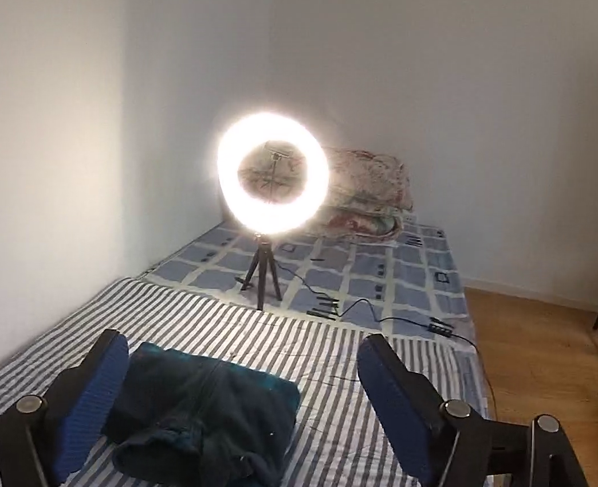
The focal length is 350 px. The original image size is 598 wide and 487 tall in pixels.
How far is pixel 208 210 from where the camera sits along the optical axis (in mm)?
1391

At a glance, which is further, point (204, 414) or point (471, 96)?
point (471, 96)

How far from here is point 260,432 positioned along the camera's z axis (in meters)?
0.46

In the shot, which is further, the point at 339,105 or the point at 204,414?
the point at 339,105

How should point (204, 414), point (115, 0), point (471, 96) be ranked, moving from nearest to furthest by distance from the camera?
point (204, 414) → point (115, 0) → point (471, 96)

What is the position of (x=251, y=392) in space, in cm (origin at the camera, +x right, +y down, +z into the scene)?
(-6.8, 23.4, 51.5)

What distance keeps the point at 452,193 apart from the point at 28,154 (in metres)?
1.91

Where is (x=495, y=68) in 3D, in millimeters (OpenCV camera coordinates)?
(1115, -918, 1532)

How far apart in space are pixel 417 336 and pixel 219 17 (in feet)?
4.40

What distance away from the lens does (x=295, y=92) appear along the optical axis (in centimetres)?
185.0

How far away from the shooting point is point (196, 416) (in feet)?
1.50

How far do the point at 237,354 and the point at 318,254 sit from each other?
629mm

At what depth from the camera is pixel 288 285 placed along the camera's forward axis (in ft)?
3.46

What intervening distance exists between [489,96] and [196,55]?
150.9 centimetres

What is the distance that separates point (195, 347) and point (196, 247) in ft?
1.88

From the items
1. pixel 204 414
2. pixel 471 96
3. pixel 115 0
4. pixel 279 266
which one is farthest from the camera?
pixel 471 96

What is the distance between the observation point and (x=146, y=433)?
1.349ft

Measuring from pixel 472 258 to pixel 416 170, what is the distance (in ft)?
1.99

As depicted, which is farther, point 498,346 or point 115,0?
point 498,346

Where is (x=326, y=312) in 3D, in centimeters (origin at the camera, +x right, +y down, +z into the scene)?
(7.6, 18.4, 93.6)

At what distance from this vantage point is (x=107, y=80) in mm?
745

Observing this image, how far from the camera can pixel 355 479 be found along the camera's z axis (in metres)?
0.47

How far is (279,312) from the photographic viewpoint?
914 mm
